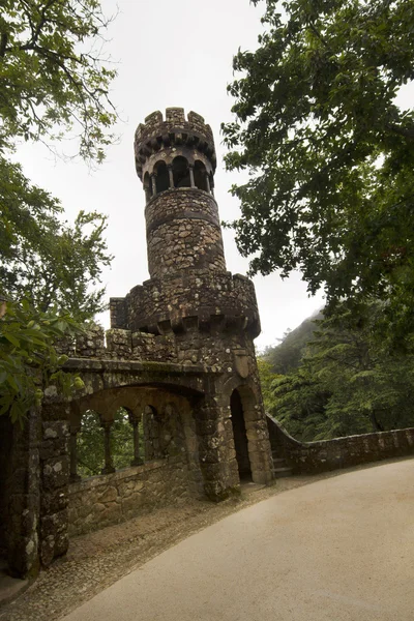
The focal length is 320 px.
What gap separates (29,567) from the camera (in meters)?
3.83

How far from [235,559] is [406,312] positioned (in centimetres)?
639

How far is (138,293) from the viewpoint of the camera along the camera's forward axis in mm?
8492

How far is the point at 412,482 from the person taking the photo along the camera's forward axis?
6.36m

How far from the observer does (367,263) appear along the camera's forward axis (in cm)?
561

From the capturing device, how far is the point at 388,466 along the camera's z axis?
873 centimetres

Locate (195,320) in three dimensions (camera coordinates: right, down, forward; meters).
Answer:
(-0.29, 0.24, 7.80)

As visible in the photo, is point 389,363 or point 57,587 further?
point 389,363

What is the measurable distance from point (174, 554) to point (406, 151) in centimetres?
693

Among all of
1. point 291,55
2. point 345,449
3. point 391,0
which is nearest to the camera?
point 391,0

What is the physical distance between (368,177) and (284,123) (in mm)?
4681

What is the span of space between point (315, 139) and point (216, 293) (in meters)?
3.84

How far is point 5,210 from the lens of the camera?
5352mm

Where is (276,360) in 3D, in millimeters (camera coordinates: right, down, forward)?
(6508, 4676, 29953)

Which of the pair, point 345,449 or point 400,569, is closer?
point 400,569

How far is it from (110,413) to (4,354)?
512cm

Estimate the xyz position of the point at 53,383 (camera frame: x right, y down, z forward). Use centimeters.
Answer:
(-222, 105, 465)

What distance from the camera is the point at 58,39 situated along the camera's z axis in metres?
5.69

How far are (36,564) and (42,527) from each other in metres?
0.38

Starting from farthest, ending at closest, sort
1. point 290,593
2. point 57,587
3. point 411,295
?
1. point 411,295
2. point 57,587
3. point 290,593

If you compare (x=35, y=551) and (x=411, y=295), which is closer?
(x=35, y=551)

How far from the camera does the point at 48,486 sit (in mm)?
4285

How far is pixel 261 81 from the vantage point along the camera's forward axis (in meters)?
5.81
